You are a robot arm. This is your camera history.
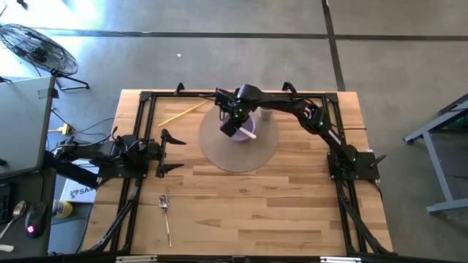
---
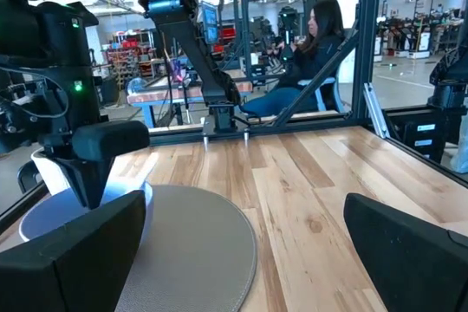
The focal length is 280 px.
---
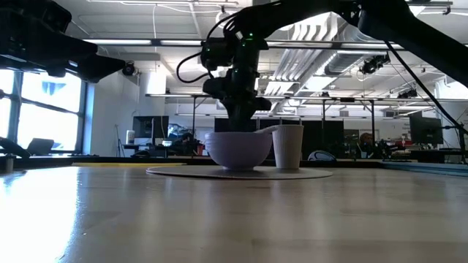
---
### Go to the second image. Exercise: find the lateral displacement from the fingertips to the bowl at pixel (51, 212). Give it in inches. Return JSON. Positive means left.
{"left_in": 9.1}

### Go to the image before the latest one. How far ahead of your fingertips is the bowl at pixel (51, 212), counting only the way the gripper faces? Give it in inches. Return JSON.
{"result_in": 8.3}

